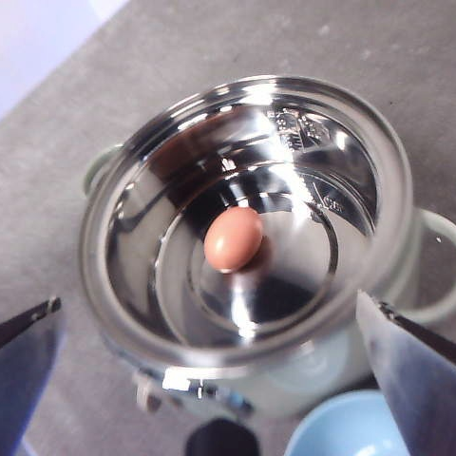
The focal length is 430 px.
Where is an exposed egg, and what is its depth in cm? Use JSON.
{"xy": [234, 238], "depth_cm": 33.5}
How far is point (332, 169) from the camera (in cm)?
33.1
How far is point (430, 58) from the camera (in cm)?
47.5
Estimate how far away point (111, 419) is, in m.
0.386
